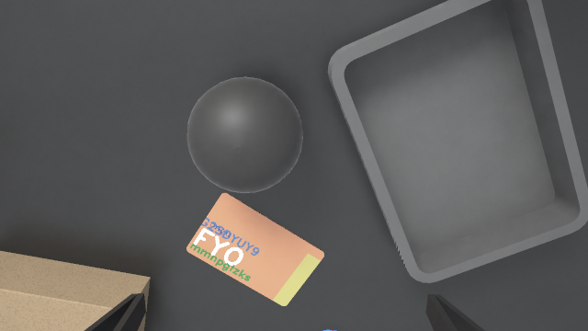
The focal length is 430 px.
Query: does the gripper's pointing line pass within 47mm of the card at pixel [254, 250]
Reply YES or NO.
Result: NO
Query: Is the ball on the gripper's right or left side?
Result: Going by the photo, left.
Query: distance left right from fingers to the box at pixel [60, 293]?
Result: Close to 148mm to the left.
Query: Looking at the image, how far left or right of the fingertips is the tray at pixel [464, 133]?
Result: It's 115mm to the right.
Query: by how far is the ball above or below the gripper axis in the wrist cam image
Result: Approximately 21mm up.
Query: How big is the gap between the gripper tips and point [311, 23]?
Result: Around 193mm, I'd say.
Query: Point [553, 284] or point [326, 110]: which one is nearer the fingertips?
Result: The nearer one: point [326, 110].
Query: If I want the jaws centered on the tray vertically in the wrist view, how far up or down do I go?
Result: 7mm up relative to the gripper axis.
